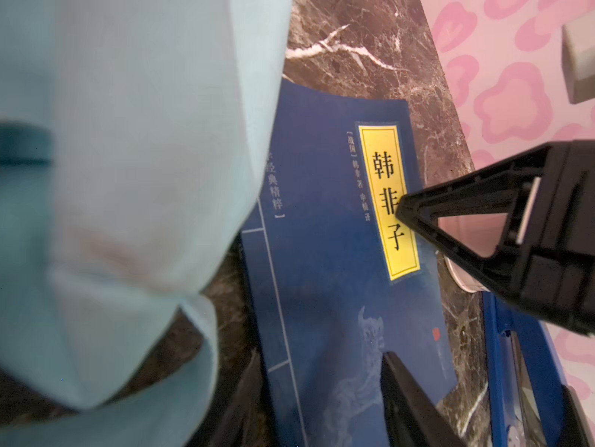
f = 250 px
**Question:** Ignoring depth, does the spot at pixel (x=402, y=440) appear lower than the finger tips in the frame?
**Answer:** yes

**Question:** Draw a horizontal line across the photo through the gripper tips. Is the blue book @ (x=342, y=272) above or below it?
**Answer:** above

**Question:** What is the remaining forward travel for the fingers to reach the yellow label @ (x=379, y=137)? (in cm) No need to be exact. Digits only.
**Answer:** 11

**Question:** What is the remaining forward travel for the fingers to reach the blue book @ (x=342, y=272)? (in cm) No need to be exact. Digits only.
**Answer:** 4

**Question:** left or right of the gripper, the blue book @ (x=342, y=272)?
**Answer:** right

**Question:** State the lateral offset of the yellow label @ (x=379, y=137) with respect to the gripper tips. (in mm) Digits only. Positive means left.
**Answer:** -41

